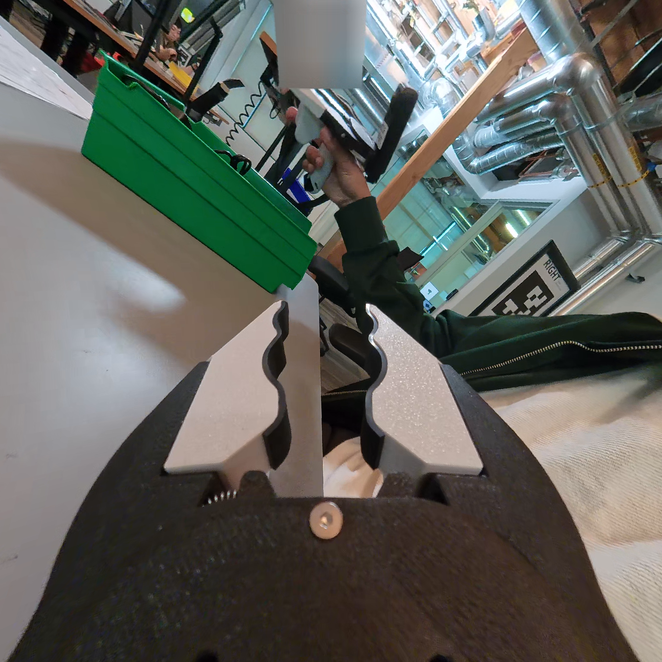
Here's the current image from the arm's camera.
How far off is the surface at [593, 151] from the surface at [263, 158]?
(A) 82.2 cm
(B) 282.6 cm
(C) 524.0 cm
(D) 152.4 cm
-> (B) 282.6 cm
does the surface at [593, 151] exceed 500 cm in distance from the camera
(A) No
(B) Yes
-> (A) No
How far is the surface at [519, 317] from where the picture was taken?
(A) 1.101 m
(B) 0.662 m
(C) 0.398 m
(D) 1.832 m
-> (C) 0.398 m
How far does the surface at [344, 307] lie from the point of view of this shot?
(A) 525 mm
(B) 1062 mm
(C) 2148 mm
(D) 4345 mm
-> (C) 2148 mm
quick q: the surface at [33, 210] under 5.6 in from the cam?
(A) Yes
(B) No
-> (B) No
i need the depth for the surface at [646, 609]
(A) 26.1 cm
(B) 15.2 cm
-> (B) 15.2 cm
